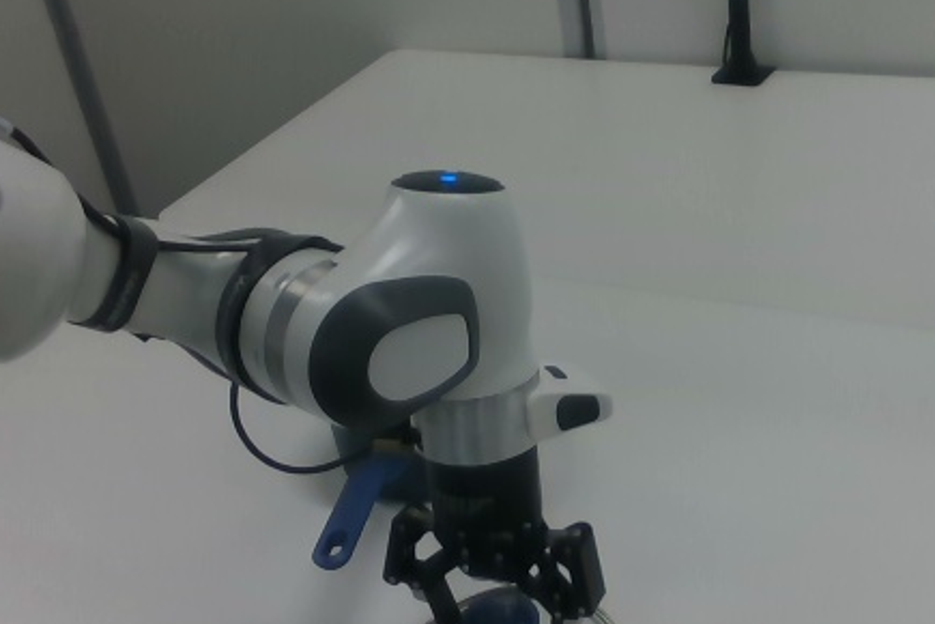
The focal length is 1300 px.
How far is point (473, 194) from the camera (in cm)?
76.6
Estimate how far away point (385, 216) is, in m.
0.76
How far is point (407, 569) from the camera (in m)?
0.92
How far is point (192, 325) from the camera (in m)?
0.78
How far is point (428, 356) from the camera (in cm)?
74.5
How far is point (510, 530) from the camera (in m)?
0.87
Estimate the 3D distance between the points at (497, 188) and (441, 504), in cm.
21.4
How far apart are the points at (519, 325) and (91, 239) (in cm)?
25.6
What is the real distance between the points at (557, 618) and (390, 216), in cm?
30.6
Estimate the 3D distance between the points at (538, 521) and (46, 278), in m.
0.39
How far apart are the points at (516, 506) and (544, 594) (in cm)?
7.2
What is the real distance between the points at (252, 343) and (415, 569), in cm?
25.2
